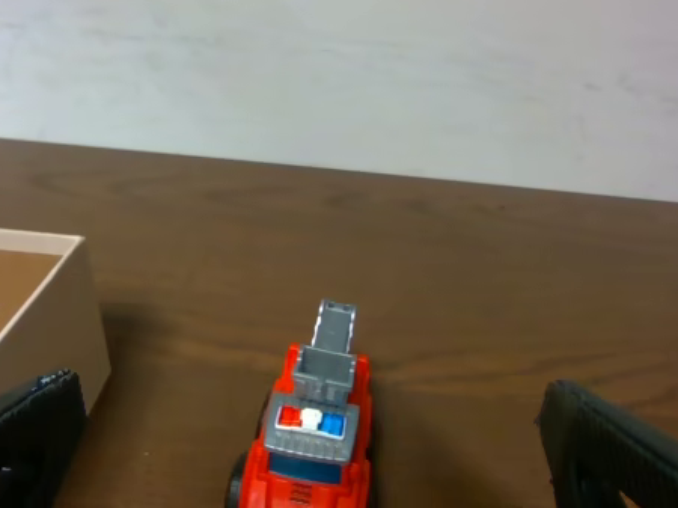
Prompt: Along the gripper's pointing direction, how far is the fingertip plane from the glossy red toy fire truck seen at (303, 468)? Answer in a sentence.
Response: Along the tool axis, the glossy red toy fire truck seen at (303, 468) sits beyond the tool tip by 0.078 metres.

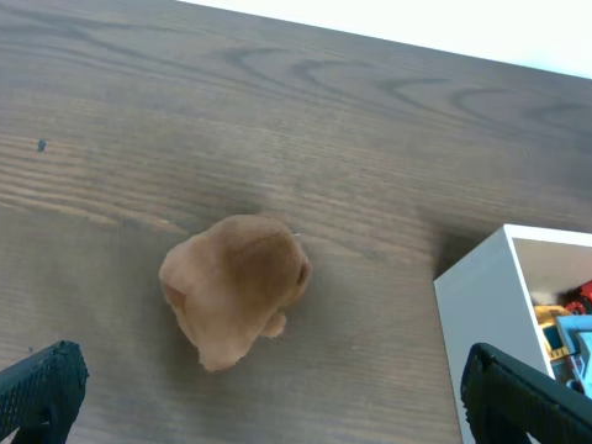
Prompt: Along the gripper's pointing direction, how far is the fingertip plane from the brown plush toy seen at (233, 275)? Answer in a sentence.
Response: Along the tool axis, the brown plush toy seen at (233, 275) sits beyond the tool tip by 0.143 metres.

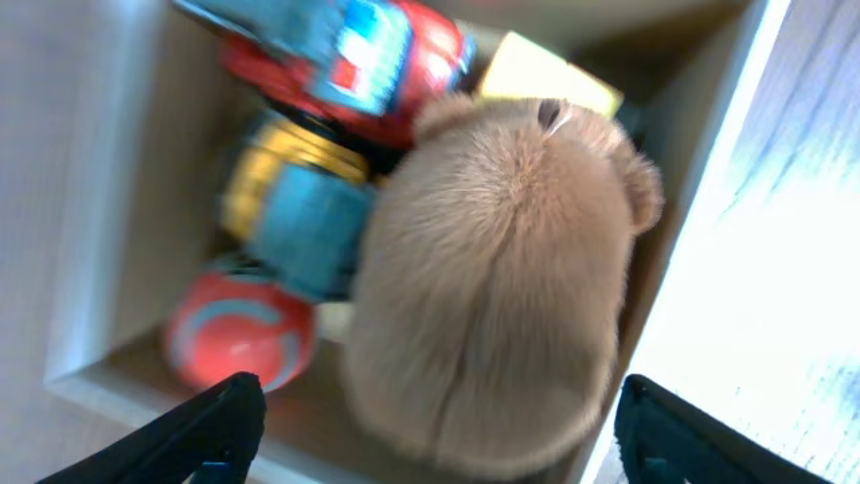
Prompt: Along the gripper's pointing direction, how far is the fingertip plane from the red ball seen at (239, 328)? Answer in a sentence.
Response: Along the tool axis, the red ball seen at (239, 328) sits beyond the tool tip by 0.066 metres.

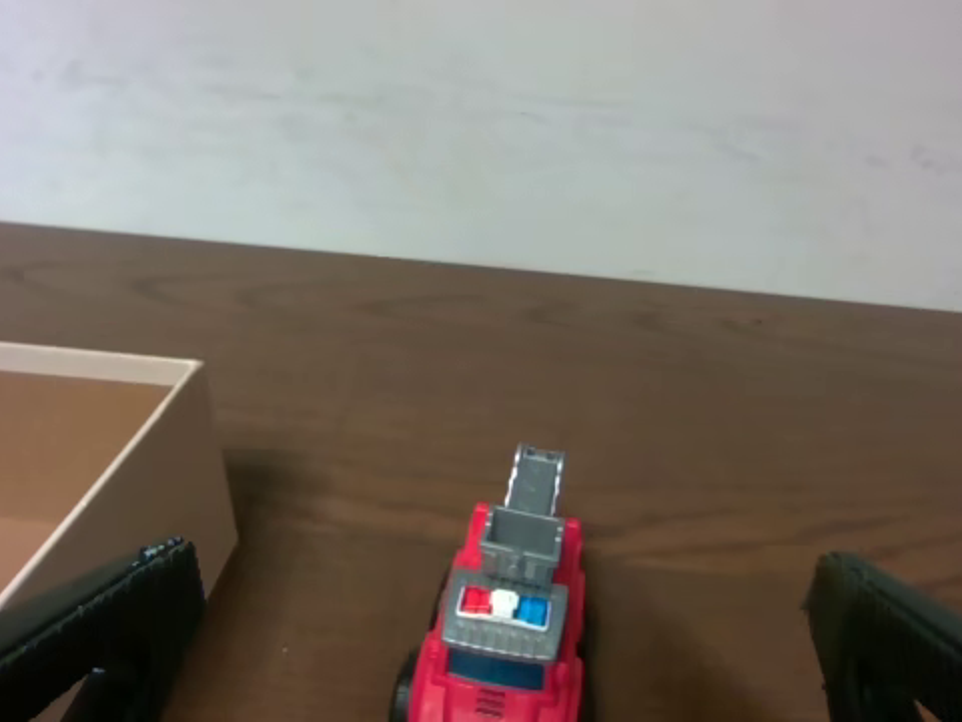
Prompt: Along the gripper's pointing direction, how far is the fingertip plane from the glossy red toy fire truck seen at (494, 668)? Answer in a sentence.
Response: Along the tool axis, the glossy red toy fire truck seen at (494, 668) sits beyond the tool tip by 0.078 metres.

